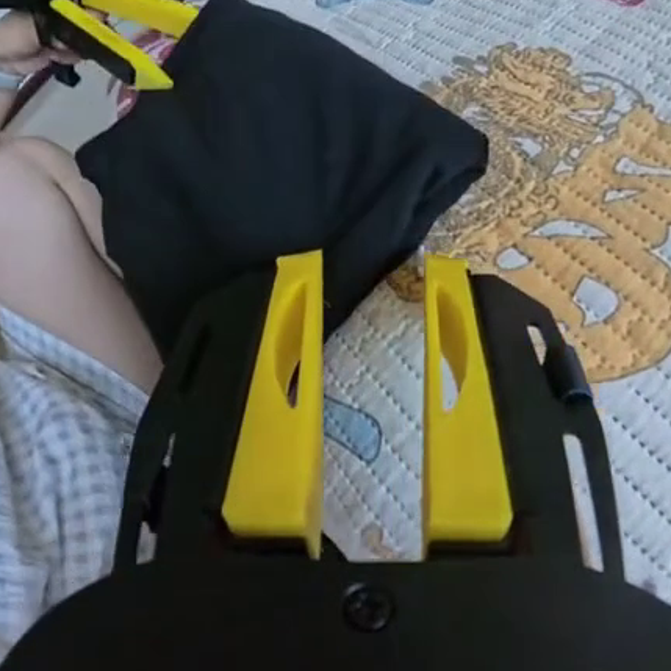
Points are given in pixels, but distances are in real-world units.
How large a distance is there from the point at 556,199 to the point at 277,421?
159 mm

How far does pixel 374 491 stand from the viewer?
169 mm

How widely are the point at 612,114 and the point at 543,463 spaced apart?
0.19 m

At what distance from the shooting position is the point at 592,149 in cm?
16.9

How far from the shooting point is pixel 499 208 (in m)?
0.18

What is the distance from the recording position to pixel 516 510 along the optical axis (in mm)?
63

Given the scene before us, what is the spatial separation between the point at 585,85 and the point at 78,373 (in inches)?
20.02

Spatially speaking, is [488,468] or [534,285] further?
[534,285]

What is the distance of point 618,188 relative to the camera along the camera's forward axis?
15.9 centimetres

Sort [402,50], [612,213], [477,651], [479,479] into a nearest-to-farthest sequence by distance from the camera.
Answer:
1. [477,651]
2. [479,479]
3. [612,213]
4. [402,50]

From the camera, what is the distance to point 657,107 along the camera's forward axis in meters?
0.16

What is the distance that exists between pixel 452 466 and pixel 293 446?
0.03 meters

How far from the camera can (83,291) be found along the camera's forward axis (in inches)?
16.87

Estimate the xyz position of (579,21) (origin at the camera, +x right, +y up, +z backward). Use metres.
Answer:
(0.142, 0.179, -0.187)

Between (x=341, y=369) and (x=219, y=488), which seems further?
(x=341, y=369)

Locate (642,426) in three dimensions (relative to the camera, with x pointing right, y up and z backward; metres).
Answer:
(0.107, -0.036, -0.132)

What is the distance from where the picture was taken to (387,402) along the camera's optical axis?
0.584 ft

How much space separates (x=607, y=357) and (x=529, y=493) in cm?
10.7

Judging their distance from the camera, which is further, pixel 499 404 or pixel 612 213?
pixel 612 213

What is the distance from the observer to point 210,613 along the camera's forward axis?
0.163 feet

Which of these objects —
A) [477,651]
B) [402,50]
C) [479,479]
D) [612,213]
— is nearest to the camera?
[477,651]

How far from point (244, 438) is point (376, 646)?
40mm

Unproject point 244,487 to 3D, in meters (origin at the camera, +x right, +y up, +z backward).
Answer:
(-0.015, -0.024, -0.069)
